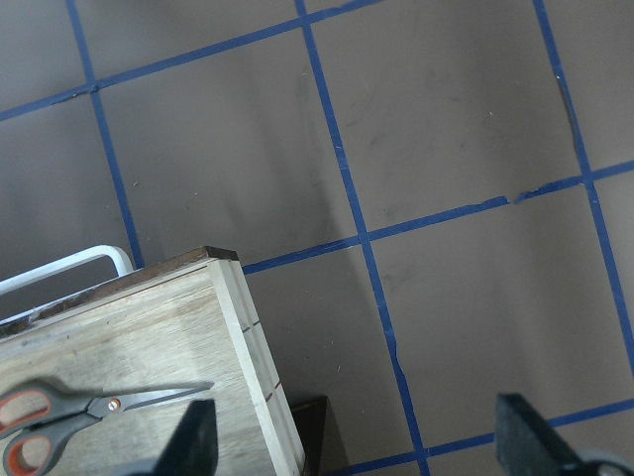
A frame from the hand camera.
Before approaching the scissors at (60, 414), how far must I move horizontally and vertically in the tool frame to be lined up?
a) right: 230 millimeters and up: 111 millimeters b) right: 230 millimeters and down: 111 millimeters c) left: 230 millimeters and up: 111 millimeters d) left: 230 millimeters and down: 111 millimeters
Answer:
d) left: 230 millimeters and down: 111 millimeters
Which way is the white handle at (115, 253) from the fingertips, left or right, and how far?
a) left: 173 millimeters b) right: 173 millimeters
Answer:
a) left: 173 millimeters
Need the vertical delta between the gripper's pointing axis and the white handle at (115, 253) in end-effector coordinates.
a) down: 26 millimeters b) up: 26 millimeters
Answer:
b) up: 26 millimeters
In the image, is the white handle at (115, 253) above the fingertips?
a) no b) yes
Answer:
b) yes
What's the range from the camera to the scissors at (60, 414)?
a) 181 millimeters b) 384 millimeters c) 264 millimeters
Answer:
b) 384 millimeters
